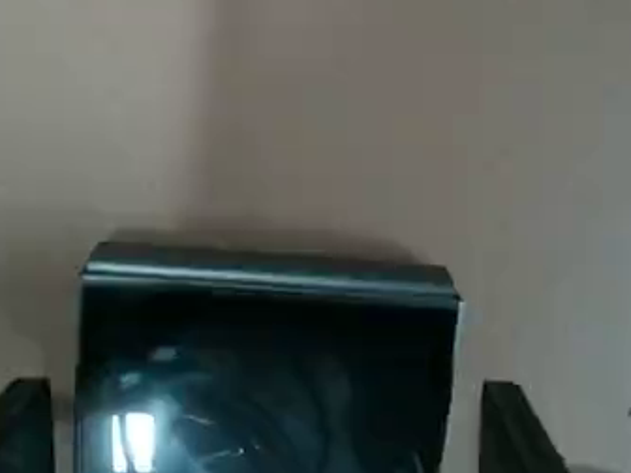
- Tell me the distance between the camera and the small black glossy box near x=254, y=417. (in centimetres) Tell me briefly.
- Roughly 13.2 cm.
